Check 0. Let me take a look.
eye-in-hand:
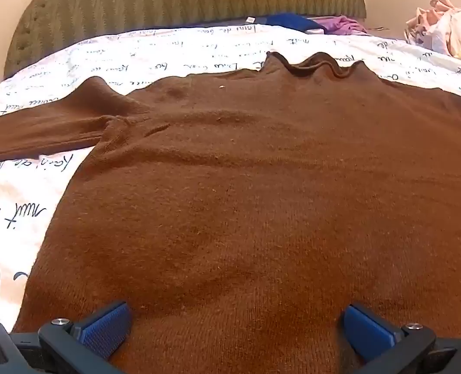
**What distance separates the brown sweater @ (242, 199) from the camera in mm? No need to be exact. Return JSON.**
{"estimate_mm": 197}

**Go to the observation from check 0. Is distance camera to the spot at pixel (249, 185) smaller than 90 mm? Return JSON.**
{"estimate": false}

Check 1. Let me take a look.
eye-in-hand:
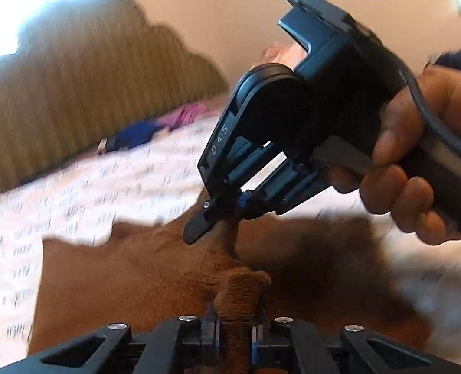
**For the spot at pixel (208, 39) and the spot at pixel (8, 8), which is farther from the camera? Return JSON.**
{"estimate": "spot at pixel (208, 39)"}

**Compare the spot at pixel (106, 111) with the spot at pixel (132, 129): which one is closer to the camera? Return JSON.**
{"estimate": "spot at pixel (132, 129)"}

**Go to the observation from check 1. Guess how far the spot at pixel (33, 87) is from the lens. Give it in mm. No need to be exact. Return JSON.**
{"estimate_mm": 1140}

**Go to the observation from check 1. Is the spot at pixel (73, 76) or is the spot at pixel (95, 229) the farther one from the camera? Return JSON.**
{"estimate": "spot at pixel (73, 76)"}

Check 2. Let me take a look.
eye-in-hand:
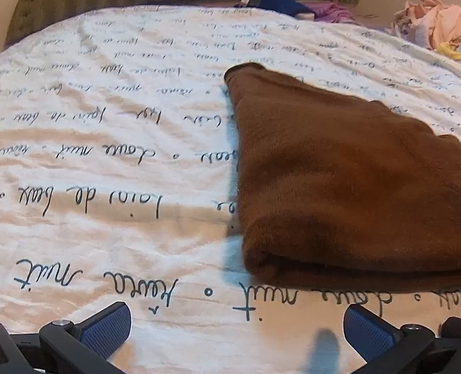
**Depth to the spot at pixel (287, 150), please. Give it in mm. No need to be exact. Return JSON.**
{"estimate_mm": 213}

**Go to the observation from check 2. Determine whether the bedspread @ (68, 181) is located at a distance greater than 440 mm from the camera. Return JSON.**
{"estimate": false}

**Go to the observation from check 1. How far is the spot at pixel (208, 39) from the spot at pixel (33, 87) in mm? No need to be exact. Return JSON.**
{"estimate_mm": 1387}

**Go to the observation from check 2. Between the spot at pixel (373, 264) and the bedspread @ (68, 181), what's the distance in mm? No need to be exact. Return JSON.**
{"estimate_mm": 219}

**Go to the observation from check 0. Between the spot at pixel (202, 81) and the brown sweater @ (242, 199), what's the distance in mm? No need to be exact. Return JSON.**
{"estimate_mm": 237}

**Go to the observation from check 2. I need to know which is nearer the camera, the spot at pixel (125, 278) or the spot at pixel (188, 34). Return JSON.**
{"estimate": "spot at pixel (125, 278)"}

